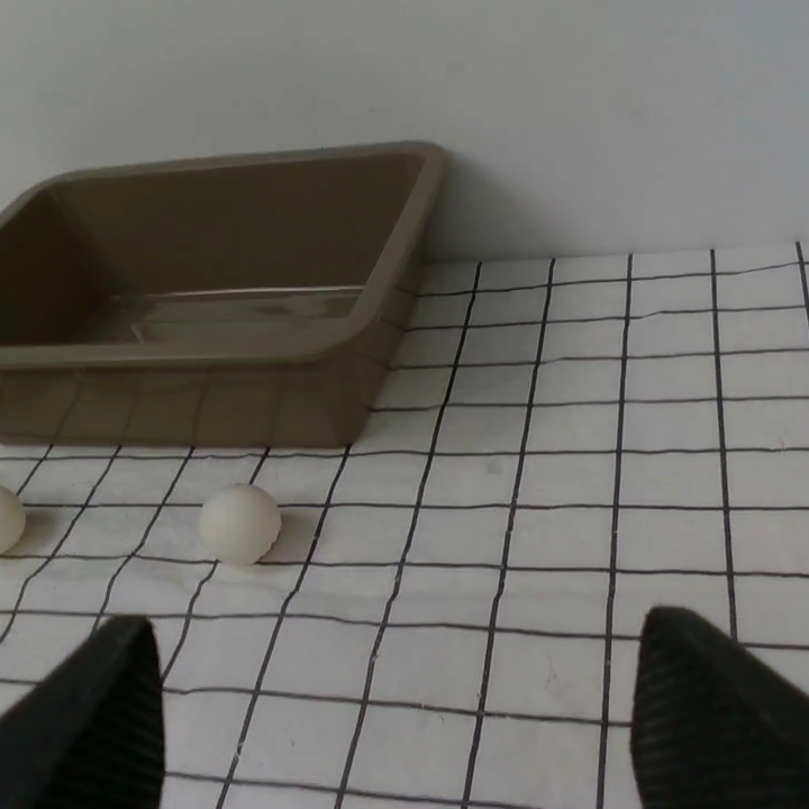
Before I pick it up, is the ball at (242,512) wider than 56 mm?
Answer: No.
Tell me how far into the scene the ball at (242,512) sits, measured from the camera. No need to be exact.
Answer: 48 cm.
